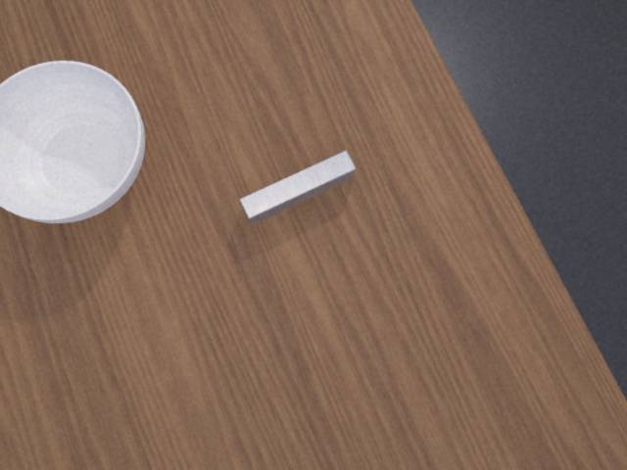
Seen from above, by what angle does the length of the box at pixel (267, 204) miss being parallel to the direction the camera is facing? 62 deg
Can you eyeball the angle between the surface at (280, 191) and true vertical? 90 deg
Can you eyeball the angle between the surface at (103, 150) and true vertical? 90 deg
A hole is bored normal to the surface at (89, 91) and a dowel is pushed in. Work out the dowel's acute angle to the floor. 38 deg
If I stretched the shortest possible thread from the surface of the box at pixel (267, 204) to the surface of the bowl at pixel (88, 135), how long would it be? 109 millimetres
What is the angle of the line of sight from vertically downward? 13 deg
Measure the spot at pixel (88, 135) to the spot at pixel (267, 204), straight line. 229 millimetres
